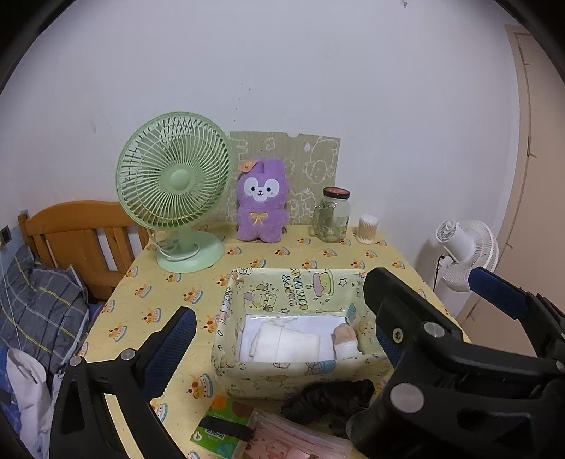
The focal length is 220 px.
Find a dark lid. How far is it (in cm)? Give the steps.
Location: (332, 191)
Edges: (322, 191), (349, 194)
Apparent size = √((349 - 322)² + (194 - 191)²) = 27 px
True size ≈ 7.0 cm
Distance from the camera = focal length × true size / apparent size = 220 × 7.0 / 27 = 57.0 cm
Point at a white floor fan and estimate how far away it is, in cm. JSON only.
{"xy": [469, 243], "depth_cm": 56.9}
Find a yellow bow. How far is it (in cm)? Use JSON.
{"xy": [256, 215], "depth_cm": 53.4}
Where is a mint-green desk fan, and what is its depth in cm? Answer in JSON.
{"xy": [173, 172], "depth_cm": 29.4}
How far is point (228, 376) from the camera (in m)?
0.170
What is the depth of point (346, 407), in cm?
16.1
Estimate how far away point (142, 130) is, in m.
0.241
